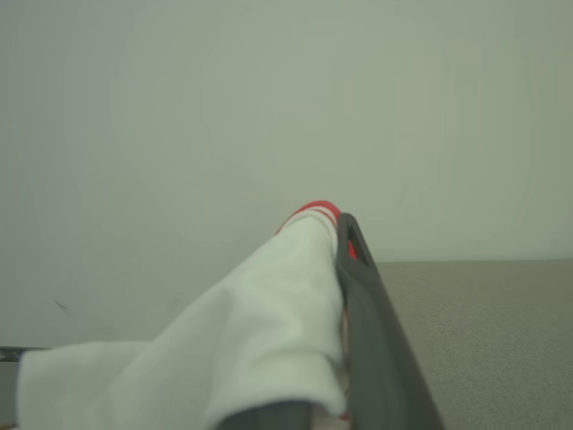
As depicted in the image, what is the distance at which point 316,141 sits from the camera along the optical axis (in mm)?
559

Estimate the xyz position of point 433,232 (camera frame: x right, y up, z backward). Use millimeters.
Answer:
(330, -39, -631)

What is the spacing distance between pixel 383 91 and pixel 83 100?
21.01 inches

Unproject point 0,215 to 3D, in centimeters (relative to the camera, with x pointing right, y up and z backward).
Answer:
(-58.1, -0.2, -64.1)

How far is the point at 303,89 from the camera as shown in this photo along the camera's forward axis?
0.522 metres

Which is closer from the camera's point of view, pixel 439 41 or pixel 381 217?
pixel 439 41

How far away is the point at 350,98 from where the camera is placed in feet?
1.721

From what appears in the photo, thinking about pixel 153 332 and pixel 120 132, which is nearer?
pixel 120 132

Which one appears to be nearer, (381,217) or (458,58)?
(458,58)

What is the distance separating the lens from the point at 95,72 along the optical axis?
0.527 metres

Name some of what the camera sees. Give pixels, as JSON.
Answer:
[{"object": "seat", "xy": [532, 323]}, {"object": "white cloth", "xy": [270, 334]}]

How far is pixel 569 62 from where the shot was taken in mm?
479

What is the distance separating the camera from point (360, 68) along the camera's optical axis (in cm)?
50.3

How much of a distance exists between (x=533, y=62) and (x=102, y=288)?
3.285 ft

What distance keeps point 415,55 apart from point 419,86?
0.053m

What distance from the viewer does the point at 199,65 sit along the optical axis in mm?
515

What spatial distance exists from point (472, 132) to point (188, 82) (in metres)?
0.537

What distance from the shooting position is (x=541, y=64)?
483 mm
